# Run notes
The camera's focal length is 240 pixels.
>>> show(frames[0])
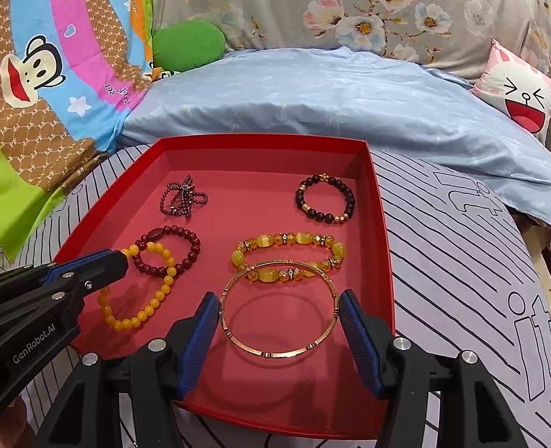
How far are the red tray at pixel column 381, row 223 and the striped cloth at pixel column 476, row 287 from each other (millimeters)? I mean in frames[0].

114

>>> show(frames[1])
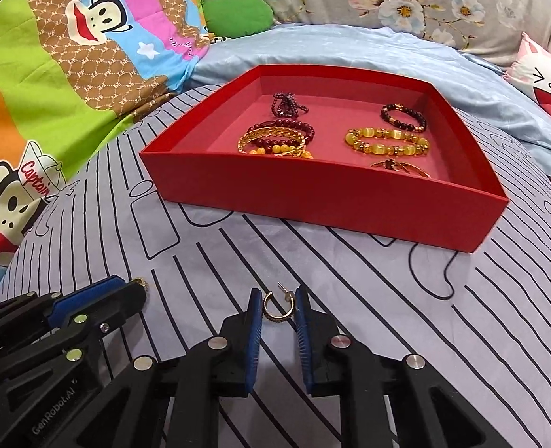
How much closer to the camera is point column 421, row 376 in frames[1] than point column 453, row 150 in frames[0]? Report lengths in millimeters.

273

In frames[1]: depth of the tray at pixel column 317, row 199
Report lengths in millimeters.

138

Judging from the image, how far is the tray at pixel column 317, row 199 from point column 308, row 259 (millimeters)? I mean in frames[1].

35

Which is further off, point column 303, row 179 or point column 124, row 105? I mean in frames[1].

point column 124, row 105

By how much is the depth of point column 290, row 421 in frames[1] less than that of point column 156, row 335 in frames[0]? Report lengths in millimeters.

61

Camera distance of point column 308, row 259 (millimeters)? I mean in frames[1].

141

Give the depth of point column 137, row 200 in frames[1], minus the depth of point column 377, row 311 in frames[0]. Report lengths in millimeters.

77

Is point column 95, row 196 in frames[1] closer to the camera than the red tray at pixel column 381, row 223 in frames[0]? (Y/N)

N

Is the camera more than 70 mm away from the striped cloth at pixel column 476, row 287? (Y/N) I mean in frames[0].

Y

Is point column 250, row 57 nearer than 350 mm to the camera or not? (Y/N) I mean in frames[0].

N

